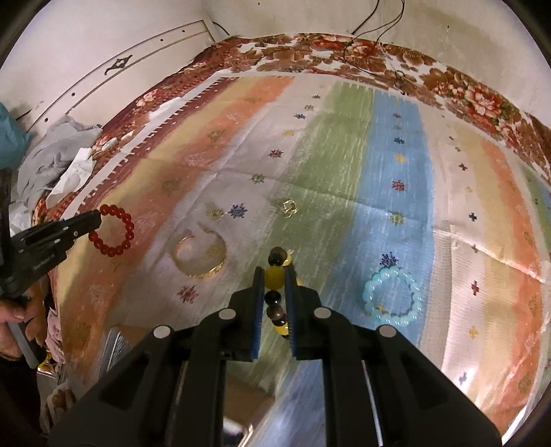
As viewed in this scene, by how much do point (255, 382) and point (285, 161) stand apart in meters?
0.29

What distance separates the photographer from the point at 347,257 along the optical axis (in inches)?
8.63

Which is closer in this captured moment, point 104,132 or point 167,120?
point 167,120

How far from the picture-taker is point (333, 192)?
0.879 ft

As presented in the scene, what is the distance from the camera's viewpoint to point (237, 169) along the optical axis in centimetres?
30.8

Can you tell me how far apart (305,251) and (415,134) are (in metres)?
0.34

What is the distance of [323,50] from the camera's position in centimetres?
61.7

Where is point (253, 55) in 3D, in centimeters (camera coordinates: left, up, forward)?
(8.8, 67.7, 65.6)

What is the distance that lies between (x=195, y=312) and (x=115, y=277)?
0.14 m

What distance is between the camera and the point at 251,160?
12.47 inches

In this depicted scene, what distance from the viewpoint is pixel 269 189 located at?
280mm

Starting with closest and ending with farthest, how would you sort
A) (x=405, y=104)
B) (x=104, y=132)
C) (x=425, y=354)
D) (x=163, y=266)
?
(x=425, y=354), (x=163, y=266), (x=405, y=104), (x=104, y=132)

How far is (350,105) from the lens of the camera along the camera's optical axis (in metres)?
0.39

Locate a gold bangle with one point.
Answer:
[201,256]

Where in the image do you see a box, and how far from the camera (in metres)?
(241,392), 0.147 metres

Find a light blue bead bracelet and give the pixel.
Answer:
[393, 297]

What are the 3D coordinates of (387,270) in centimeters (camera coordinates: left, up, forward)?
(-12.1, -5.2, 20.2)

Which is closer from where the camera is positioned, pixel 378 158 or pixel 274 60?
pixel 378 158

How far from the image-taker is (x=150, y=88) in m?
0.64

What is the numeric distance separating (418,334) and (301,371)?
12.4 cm
